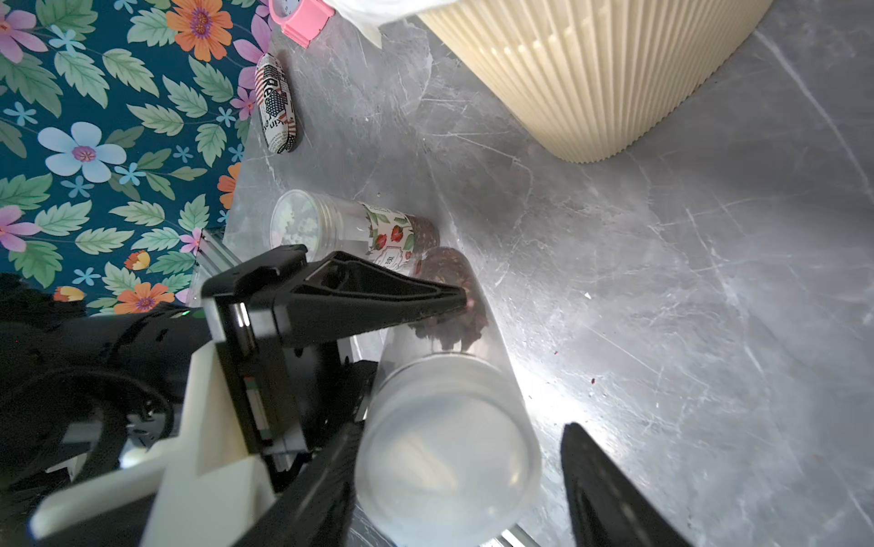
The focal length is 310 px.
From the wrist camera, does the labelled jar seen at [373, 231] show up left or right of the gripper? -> The answer is left.
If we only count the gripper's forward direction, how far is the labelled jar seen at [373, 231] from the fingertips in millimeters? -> It's 193 mm.
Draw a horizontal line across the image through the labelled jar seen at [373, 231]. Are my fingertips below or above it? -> The fingertips appear below the labelled jar seen at [373, 231] in the image.
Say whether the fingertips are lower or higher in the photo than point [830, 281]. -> The fingertips are lower in the photo.
